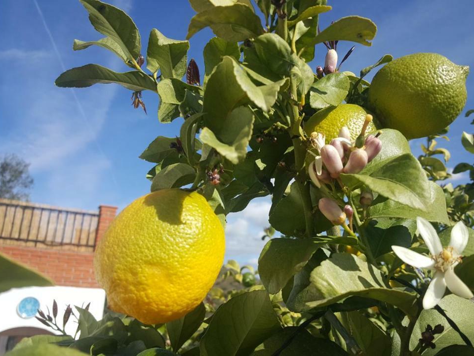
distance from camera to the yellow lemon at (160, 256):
31.4 cm
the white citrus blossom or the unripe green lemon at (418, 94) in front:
The white citrus blossom
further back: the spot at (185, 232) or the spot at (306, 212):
The spot at (306, 212)
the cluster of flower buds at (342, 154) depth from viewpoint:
33.3 cm
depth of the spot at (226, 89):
31.9 cm
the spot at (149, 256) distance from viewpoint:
31.3 cm
